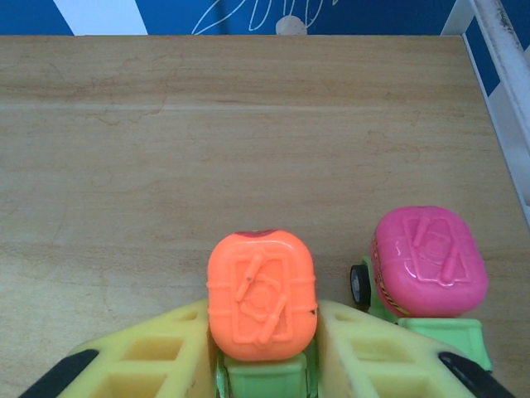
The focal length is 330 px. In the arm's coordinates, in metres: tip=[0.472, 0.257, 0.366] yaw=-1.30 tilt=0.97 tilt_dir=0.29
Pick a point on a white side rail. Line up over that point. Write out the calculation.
White side rail: pixel (501, 99)
Going straight down, the gripper lands at: (268, 315)
Gap right in the image ≈ 0.096 m
Gap up in the image ≈ 0.084 m
Image right, in the arm's axes = (cos(yaw), sin(yaw)) = (cos(-1.30), sin(-1.30)) = (0.267, -0.964)
Image up, in the arm's axes = (-sin(yaw), cos(yaw)) = (0.964, 0.267)
Move = gap right × image right + gap up × image up = 0.096 × (0.267, -0.964) + 0.084 × (0.964, 0.267) = (0.107, -0.070) m
Target = tip + move = (0.472, 0.257) + (0.107, -0.070) = (0.579, 0.187) m
Distance to move = √(0.107² + (-0.070)²) = 0.128 m
Lined up to begin with (within 0.02 m)? 0.128 ≥ 0.02, so no
